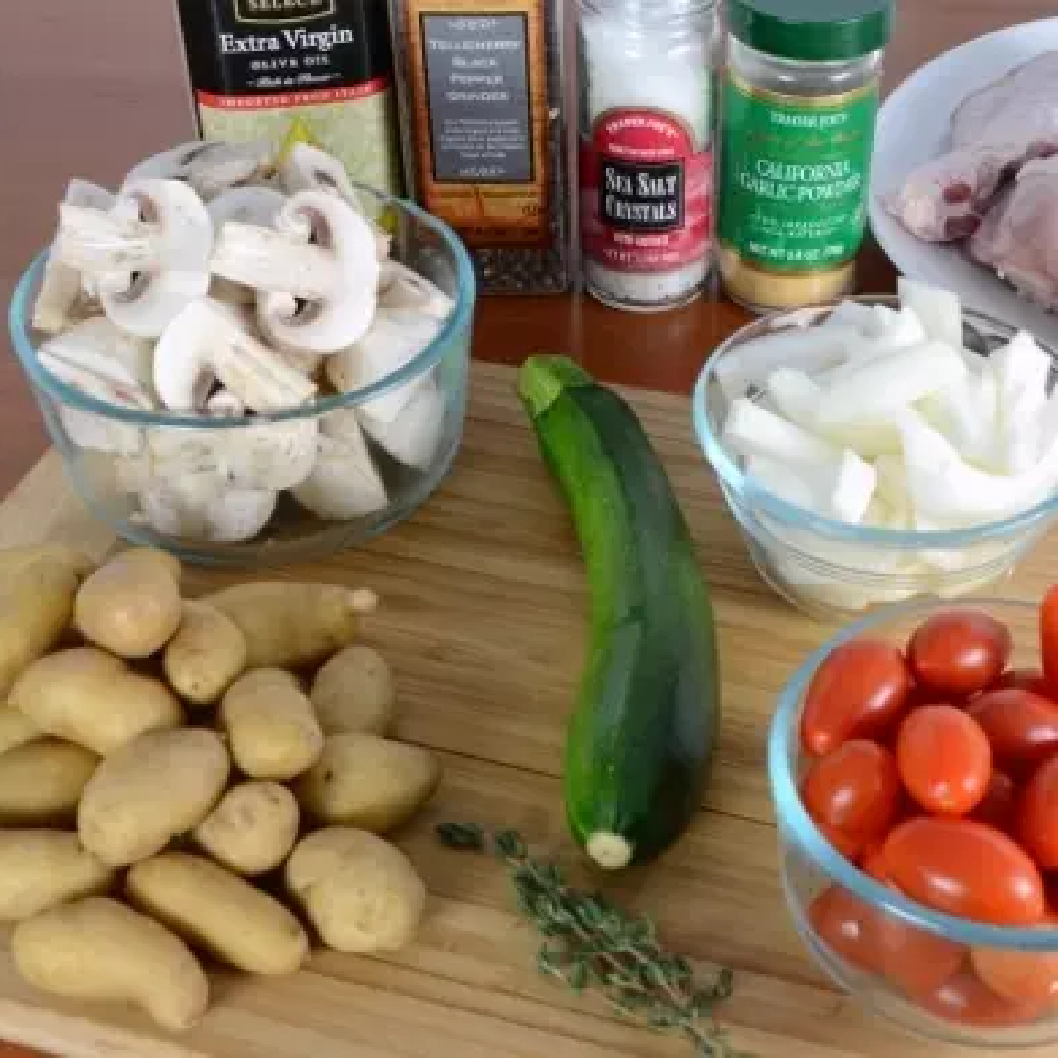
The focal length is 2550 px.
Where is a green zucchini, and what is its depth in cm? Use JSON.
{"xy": [626, 623], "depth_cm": 76.3}
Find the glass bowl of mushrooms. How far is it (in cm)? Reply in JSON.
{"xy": [250, 350], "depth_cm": 78.2}
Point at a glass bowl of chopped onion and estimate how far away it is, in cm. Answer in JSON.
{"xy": [894, 447], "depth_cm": 78.5}
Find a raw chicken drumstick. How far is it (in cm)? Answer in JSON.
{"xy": [1021, 133], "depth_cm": 97.7}
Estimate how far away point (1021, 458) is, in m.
0.779
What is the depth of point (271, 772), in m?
0.705
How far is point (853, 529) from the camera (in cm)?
77.1
